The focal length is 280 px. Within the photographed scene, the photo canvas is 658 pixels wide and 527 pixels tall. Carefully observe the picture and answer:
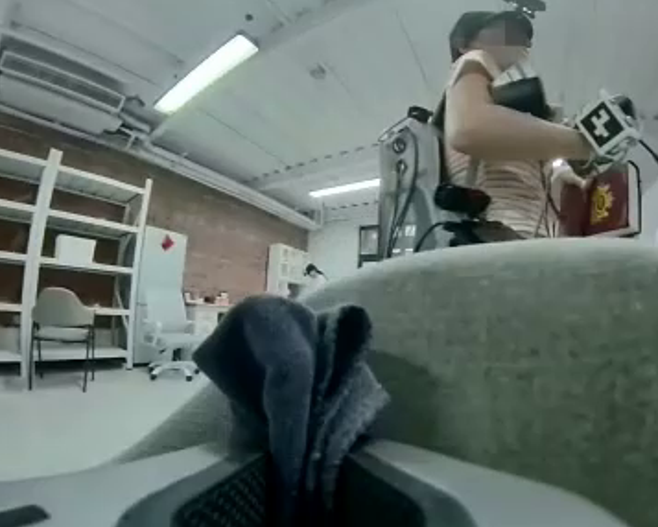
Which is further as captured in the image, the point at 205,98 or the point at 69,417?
the point at 205,98

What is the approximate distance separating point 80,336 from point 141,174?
7.623 feet

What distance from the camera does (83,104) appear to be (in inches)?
78.45

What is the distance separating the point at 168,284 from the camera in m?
2.798

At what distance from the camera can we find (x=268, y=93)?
266.4 centimetres

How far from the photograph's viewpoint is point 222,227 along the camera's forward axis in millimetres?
4264

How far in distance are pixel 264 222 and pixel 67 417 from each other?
439.8 centimetres

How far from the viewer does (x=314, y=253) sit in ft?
19.217

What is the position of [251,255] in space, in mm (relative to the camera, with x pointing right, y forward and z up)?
(-1363, 4838, 162)

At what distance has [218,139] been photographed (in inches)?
135.54

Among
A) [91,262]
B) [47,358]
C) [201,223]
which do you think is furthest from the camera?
[201,223]

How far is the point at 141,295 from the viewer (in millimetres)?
2514

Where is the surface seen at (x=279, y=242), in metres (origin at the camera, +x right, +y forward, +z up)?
(-0.974, 5.467, 0.429)

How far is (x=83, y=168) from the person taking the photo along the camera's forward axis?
96.82 inches

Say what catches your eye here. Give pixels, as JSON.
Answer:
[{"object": "dark cloth", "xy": [279, 380]}]

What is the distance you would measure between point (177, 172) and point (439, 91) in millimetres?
3248

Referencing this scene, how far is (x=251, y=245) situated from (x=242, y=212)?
0.604 metres

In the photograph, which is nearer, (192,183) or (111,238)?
(111,238)
